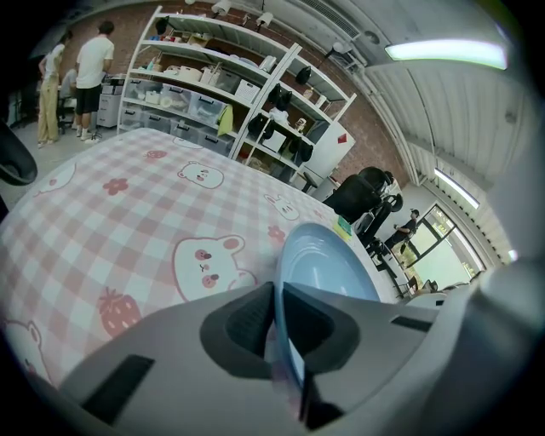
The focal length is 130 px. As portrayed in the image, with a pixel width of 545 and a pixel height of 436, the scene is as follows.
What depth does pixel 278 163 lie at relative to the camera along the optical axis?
2.230m

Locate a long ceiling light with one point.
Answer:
(444, 53)

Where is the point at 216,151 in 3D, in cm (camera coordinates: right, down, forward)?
(-75.0, -92.1, 153.4)

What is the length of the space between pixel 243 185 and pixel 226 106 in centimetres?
168.4

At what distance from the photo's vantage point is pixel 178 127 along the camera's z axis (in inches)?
47.99

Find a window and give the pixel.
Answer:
[444,248]

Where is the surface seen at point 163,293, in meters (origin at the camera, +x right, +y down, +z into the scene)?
(-0.088, 0.060, 0.076)

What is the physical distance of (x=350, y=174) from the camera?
2709 millimetres

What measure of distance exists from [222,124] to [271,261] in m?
1.808

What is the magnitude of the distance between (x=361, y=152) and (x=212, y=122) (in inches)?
115.48

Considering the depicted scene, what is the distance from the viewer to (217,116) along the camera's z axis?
1.230m

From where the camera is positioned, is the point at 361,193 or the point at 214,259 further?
the point at 361,193

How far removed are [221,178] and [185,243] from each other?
16.0cm

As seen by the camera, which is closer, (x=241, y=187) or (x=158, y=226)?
(x=158, y=226)

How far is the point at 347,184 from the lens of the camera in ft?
2.702

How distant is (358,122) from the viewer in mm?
1900

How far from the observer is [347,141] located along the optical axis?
1.643m

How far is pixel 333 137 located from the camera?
159.9 cm

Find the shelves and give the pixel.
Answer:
[212,76]

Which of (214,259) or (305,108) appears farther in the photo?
(305,108)
